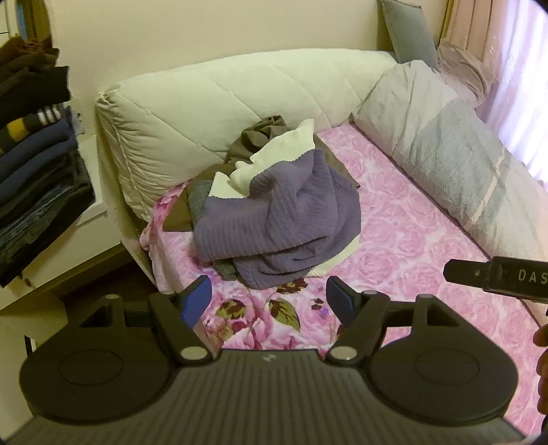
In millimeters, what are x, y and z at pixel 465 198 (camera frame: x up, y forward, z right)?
(53, 602, 592)

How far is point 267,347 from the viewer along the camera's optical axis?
0.421 metres

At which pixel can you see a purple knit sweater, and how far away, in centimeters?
[284, 219], 44.7 centimeters

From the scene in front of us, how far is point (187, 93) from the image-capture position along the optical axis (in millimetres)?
573

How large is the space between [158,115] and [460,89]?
5.145ft

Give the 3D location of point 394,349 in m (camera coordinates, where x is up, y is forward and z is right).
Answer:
(-0.037, 0.057, 0.034)

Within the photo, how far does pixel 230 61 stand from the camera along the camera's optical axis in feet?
2.091

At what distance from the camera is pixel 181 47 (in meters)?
0.587

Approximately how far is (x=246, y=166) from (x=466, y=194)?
657 millimetres

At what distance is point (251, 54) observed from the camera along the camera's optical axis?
0.683 m

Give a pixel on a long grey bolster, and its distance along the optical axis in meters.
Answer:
(456,157), 0.646 meters

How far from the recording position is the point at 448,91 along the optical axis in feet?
2.477

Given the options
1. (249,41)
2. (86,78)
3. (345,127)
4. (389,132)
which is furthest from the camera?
(345,127)

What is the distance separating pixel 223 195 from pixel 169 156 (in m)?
0.200

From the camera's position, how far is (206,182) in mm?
596

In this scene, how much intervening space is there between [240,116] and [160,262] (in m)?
0.457

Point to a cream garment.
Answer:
(277, 157)

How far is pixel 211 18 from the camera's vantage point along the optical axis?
0.571 m

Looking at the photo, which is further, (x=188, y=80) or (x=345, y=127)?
(x=345, y=127)

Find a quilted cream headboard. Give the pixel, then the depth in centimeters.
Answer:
(219, 103), 62.0 centimeters

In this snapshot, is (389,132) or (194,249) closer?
(194,249)

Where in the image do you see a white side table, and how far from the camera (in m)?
(94, 234), 0.477 m
